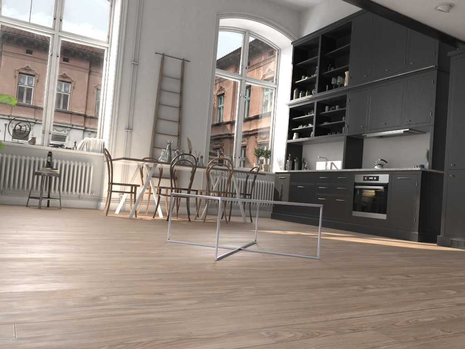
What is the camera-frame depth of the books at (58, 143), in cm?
662.1
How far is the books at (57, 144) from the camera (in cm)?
660.1
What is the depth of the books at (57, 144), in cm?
659.2
